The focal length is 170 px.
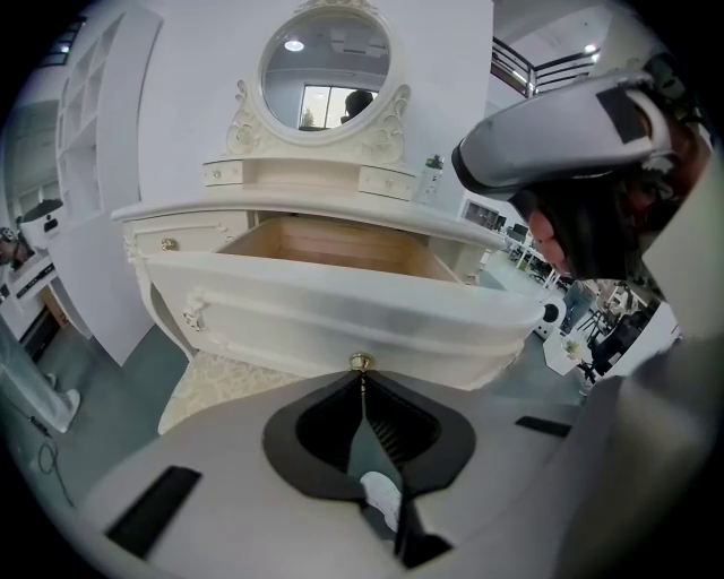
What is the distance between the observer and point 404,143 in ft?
1.57

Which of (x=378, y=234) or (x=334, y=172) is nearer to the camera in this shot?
(x=378, y=234)

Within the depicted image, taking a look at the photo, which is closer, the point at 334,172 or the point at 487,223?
the point at 334,172

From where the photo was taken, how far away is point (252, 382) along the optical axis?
0.957 ft

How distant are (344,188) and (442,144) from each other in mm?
418

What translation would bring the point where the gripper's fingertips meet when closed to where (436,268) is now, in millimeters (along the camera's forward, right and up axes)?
(142, 106, 86)

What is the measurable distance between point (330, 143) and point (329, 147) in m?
0.02

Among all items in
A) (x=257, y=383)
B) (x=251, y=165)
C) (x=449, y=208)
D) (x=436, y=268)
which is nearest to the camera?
(x=436, y=268)

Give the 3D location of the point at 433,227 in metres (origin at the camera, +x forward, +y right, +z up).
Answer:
(0.246, 0.110, 0.096)

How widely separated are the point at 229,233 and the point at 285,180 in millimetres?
379

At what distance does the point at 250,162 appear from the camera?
42.1 cm

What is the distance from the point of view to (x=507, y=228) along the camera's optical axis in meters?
3.68

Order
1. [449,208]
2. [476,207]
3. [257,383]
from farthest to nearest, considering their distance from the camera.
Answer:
[476,207]
[449,208]
[257,383]

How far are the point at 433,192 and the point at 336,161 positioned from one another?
0.33 m

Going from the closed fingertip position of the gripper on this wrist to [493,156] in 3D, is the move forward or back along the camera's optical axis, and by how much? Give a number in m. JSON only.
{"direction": "back", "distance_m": 0.071}

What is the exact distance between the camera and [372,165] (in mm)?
422

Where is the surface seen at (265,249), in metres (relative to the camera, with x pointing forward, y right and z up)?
(0.287, -0.181, 0.074)

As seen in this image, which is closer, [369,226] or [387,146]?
[369,226]

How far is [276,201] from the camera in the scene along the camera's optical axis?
0.756 feet

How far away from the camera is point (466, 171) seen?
0.05 metres

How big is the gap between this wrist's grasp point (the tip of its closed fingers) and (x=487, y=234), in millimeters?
309

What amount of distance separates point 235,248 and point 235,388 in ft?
0.91

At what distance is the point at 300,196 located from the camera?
230 mm

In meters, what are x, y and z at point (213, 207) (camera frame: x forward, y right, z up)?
(0.223, -0.260, 0.143)

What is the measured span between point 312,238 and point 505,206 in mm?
5117

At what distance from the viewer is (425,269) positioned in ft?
0.92

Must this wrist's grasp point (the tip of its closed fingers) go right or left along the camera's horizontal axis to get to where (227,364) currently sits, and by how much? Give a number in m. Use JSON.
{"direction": "left", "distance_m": 0.308}
